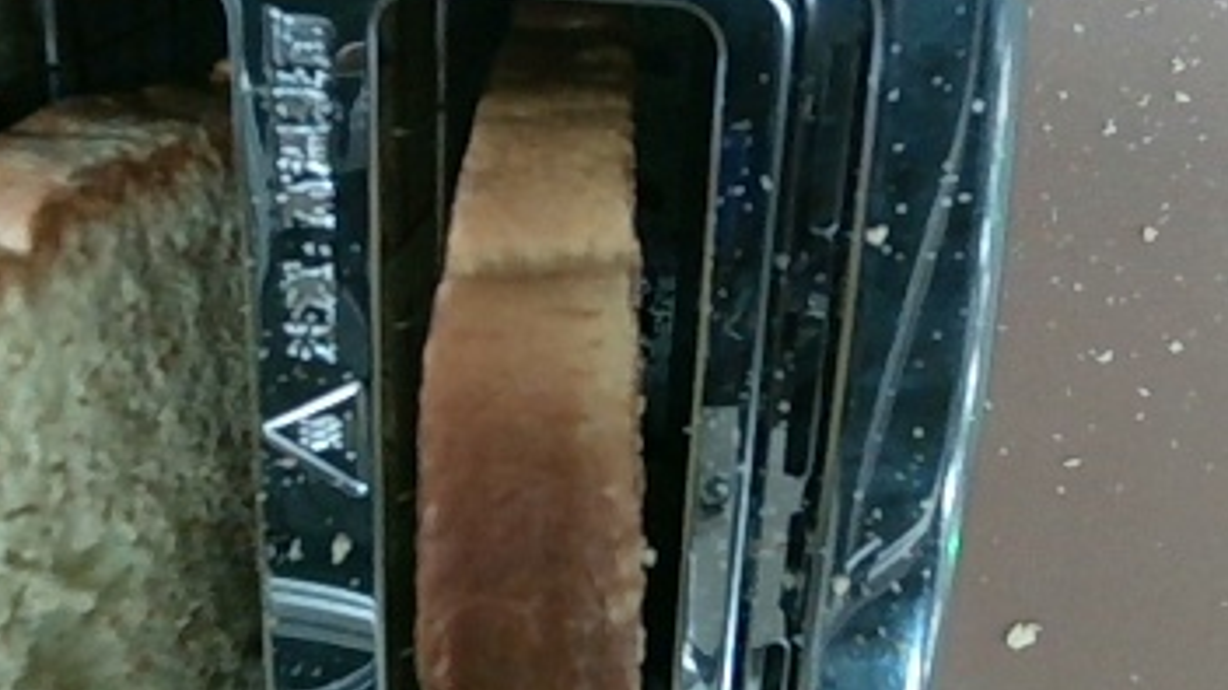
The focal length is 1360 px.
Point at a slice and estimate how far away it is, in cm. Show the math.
Position in the image: (530, 436)
Edges: (418, 534), (641, 534)
Span in the image = 641 - 418 = 223 px
Physical span ~ 1.9 cm
Depth = focal length * physical span / span in the image = 1360 * 1.9 / 223 = 11.6 cm
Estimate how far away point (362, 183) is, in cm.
14.6
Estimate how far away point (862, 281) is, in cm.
14.5
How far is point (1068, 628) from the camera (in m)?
0.371
